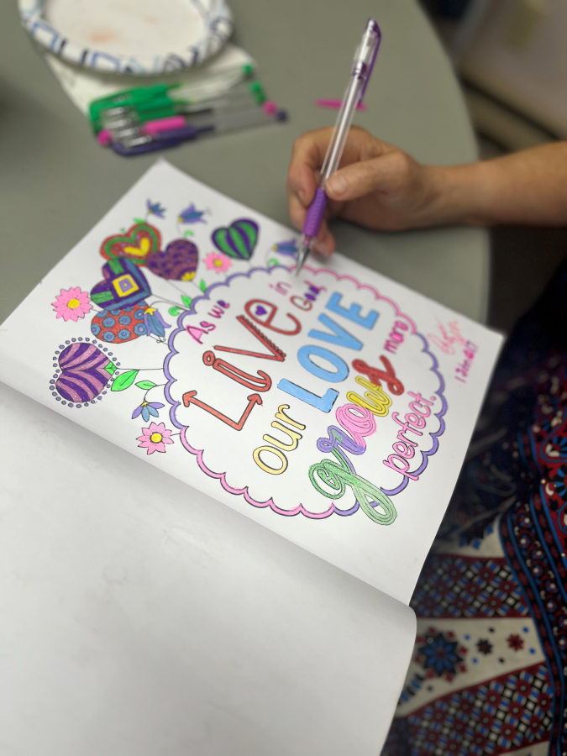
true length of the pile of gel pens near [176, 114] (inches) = 5.2
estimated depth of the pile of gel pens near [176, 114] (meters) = 0.489
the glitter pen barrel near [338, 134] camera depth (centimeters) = 43.6
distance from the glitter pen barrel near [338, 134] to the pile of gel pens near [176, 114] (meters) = 0.124
